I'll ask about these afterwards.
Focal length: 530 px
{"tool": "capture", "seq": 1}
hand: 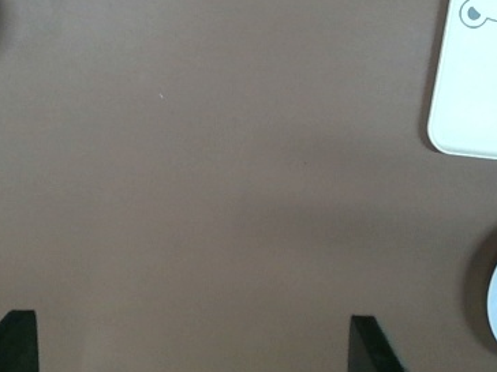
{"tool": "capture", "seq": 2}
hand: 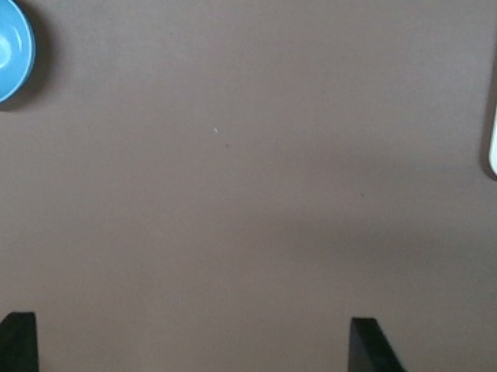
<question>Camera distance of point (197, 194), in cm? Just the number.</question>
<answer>64.1</answer>
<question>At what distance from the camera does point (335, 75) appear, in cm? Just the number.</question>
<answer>61.7</answer>
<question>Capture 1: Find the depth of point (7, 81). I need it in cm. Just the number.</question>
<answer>60.2</answer>
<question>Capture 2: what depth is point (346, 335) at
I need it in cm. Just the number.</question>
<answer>68.0</answer>
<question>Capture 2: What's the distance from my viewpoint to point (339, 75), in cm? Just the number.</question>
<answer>61.7</answer>
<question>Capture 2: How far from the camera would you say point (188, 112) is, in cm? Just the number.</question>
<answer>62.1</answer>
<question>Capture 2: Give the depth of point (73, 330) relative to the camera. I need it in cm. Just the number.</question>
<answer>67.1</answer>
